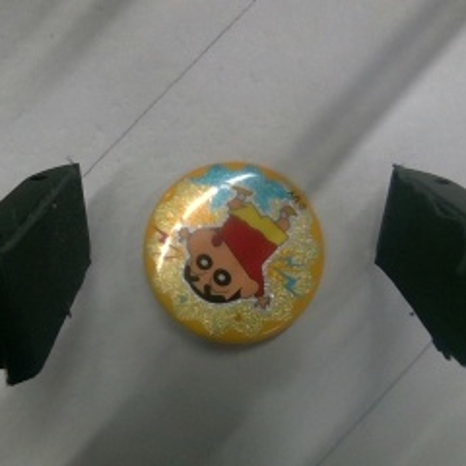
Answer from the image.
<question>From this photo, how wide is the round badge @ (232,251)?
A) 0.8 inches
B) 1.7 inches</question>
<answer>B</answer>
